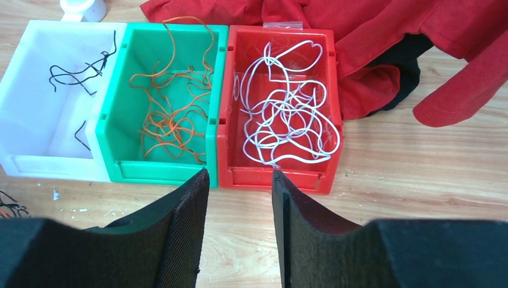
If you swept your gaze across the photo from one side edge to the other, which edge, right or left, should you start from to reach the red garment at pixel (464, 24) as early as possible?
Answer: Right.
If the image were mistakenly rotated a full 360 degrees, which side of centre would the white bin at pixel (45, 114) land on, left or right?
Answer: Left.
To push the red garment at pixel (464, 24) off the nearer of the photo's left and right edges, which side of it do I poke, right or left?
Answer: Left.
